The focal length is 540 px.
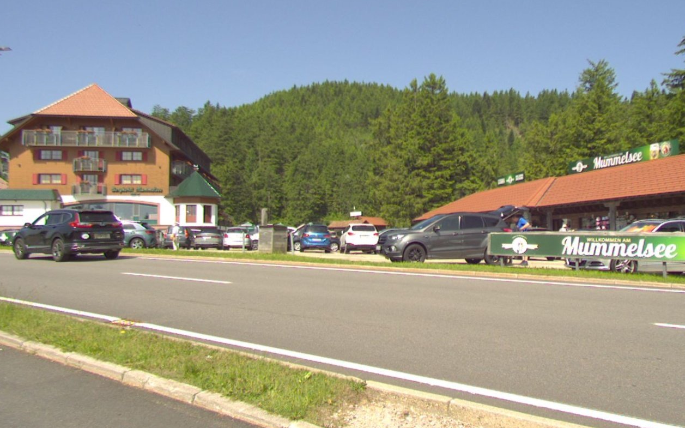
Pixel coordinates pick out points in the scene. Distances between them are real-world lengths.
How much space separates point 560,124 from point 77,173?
204 feet

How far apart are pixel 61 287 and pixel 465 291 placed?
801cm

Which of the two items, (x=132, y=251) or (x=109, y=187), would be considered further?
(x=109, y=187)

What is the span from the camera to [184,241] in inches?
1496

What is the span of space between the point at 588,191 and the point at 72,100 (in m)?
62.0

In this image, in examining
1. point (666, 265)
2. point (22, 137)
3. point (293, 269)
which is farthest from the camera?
point (22, 137)

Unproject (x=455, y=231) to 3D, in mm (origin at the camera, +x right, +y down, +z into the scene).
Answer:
(3505, 524, 16487)

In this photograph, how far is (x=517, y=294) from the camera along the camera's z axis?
8938 mm

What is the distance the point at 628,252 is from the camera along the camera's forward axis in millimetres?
10861

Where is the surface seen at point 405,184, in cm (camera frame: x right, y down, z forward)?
(759, -339, 6361)

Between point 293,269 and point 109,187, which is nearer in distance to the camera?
point 293,269

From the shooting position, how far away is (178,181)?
77772 mm

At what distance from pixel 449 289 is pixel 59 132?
70008 mm

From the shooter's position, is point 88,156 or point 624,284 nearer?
point 624,284

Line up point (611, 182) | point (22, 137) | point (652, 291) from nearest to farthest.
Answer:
point (652, 291), point (611, 182), point (22, 137)

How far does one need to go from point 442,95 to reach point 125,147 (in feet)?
130

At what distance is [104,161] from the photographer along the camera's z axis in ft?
232

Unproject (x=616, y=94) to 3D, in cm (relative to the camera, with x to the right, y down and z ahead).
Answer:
(3513, -1485, 6608)

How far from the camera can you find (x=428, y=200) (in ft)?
206

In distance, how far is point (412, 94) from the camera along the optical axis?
229 ft

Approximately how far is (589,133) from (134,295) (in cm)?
6370

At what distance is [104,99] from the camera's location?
71.0 m

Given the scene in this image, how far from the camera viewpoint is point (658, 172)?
104ft
